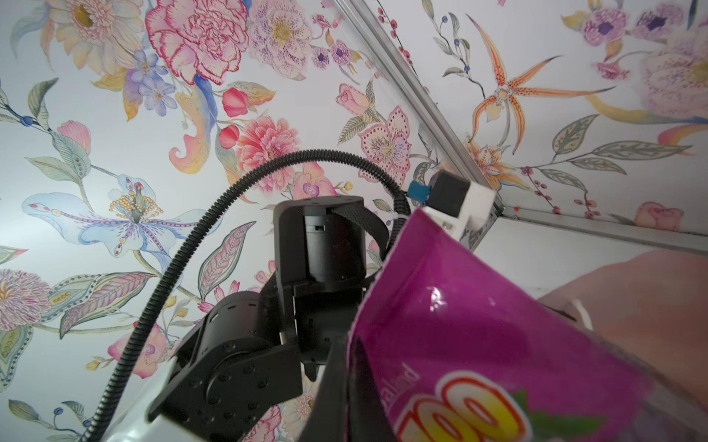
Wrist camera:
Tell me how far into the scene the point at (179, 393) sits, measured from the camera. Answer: 14.3 centimetres
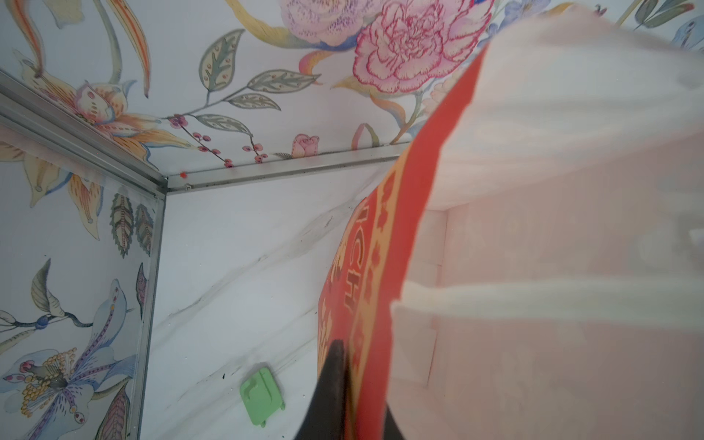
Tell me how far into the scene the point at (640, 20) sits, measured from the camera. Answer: 31.0 centimetres
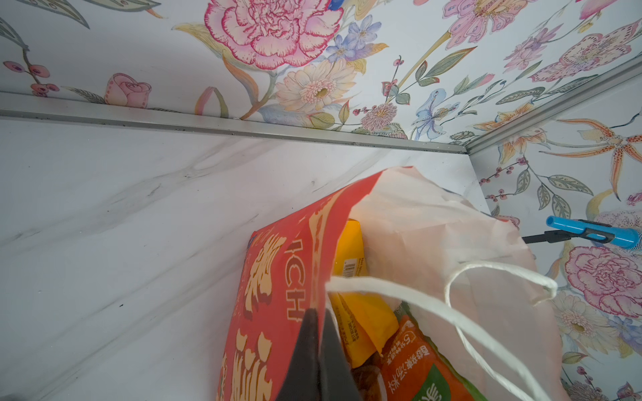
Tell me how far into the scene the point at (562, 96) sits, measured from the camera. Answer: 59.2 centimetres
